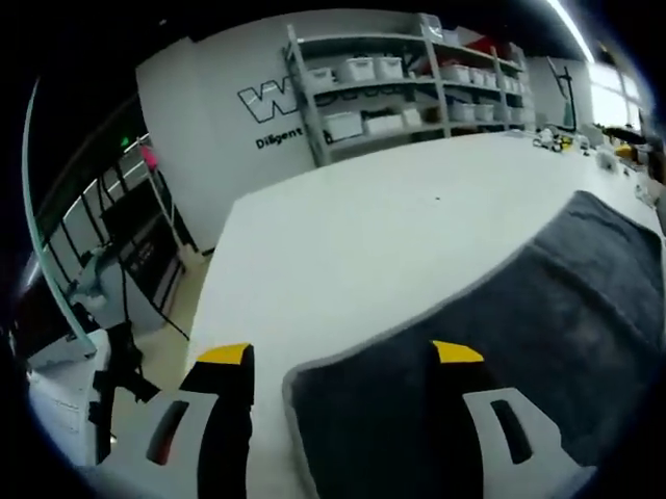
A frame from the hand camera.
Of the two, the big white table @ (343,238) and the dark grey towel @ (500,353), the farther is the big white table.
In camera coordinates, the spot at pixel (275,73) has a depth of 1.780 m.
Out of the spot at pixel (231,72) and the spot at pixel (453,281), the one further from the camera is the spot at pixel (231,72).
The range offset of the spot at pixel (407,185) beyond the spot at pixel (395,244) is 0.186 m.
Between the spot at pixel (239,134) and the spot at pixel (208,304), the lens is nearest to the spot at pixel (208,304).
